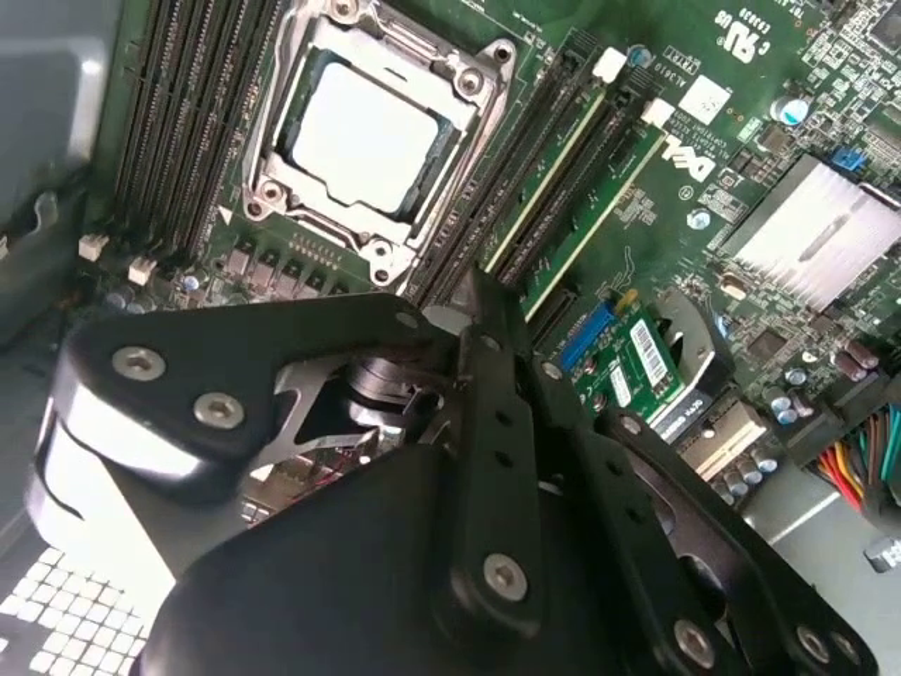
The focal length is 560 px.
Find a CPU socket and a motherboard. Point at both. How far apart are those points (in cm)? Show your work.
CPU socket: pixel (380, 116), depth ≈ 19.2 cm
Motherboard: pixel (673, 169), depth ≈ 20.1 cm
Offset across the image ≈ 10.6 cm
Depth offset = 20.1 − 19.2 = 0.9 cm
Distance = √(offset across the image² + depth offset²) = √(10.6² + 0.9²) = 10.6 cm
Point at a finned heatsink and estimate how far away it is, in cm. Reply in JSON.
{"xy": [818, 231], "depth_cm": 19.6}
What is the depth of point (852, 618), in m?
0.210
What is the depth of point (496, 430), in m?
0.092
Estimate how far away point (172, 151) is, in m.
0.212
